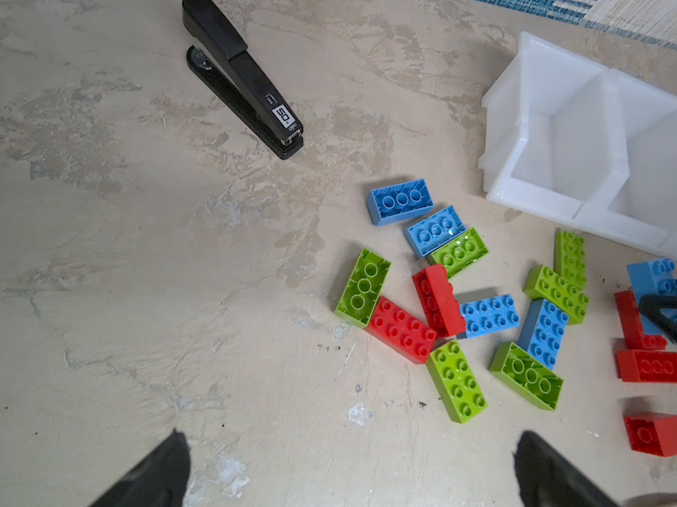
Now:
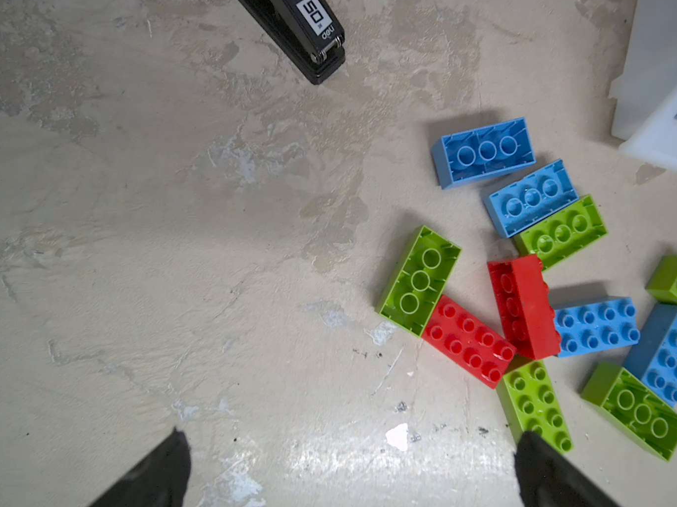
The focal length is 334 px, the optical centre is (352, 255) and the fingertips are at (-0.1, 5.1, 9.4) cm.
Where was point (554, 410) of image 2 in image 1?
[469, 376]
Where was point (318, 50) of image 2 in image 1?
[286, 137]
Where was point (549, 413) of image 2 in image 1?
[466, 379]
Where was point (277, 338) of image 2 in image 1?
[257, 338]
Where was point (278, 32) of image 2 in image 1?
[257, 126]
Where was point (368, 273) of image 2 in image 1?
[327, 286]
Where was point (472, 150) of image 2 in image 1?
[393, 199]
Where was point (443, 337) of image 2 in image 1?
[384, 326]
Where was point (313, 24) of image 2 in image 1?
[283, 121]
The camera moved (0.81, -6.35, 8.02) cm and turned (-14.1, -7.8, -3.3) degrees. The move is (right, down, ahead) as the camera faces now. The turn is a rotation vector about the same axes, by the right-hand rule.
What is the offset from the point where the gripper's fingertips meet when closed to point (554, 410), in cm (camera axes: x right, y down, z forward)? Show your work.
Match in image 1: (469, 376)
Lens distortion: small
Corrected for the turn = (469, 376) rotated by (14.1, 7.8, 3.3) degrees = (509, 301)
Shift in y = 301 - 410 = -109 px
Pixels from centre = 301 - 255 = 46 px
Depth = (focal length * move down - pixels from centre * move ahead) / shift = (334 * (-6.35) - 46 * 8.02) / (-109) = (-2120.9 - 368.92) / (-109) = -2489.82 / (-109) = 22.8 cm
Right of the camera ~ 13.9 cm
Down from the camera ~ 9.9 cm
From the fingertips = (right, down, depth) - fingertips = (13.9, 9.9, 22.8) - (-0.1, 5.1, 9.4) = (14.0, 4.8, 13.4) cm
Between the fingers? no
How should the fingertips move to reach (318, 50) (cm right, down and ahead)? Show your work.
Match in image 1: (286, 137)
Lens distortion: small
Corrected for the turn = (286, 137) rotated by (14.1, 7.8, 3.3) degrees = (337, 34)
Shift in x = 337 - 318 = 19 px
Pixels from centre = 337 - 352 = -15 px
Depth = (focal length * move right - pixels from centre * move ahead) / shift = (334 * 0.81 - (-15) * 8.02) / 19 = (270.54 - (-120.3)) / 19 = 390.84 / 19 = 20.6 cm
Right of the camera ~ -2.0 cm
Down from the camera ~ -11.9 cm
From the fingertips = (right, down, depth) - fingertips = (-2.0, -11.9, 20.6) - (-0.1, 5.1, 9.4) = (-1.9, -17.0, 11.2) cm
Between the fingers? no
